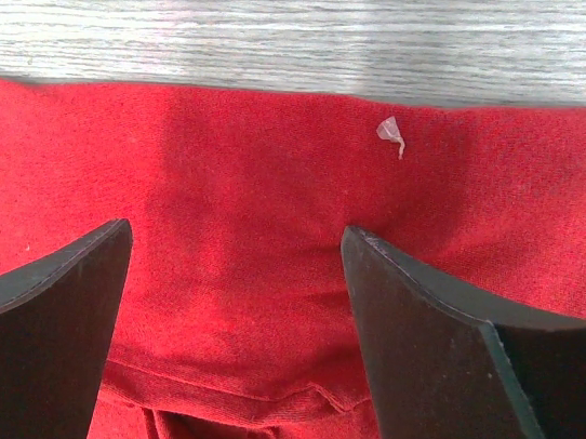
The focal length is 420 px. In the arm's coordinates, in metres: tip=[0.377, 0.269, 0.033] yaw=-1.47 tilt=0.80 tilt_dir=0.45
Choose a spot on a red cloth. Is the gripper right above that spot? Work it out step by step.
Red cloth: at (238, 186)
Going straight down, the gripper lands at: (239, 232)
Offset right in the image ≈ -0.001 m
Offset up in the image ≈ 0.016 m
Image right, in the arm's axes = (cos(yaw), sin(yaw)) = (cos(-1.47), sin(-1.47)) = (0.101, -0.995)
Image up, in the arm's axes = (-sin(yaw), cos(yaw)) = (0.995, 0.101)
Move = offset right × image right + offset up × image up = -0.001 × (0.101, -0.995) + 0.016 × (0.995, 0.101) = (0.016, 0.003) m
Goal = tip + move = (0.377, 0.269) + (0.016, 0.003) = (0.393, 0.272) m
Distance to move = √(0.016² + 0.003²) = 0.016 m
Lined up (within 0.02 m)? 0.016 < 0.02, so yes
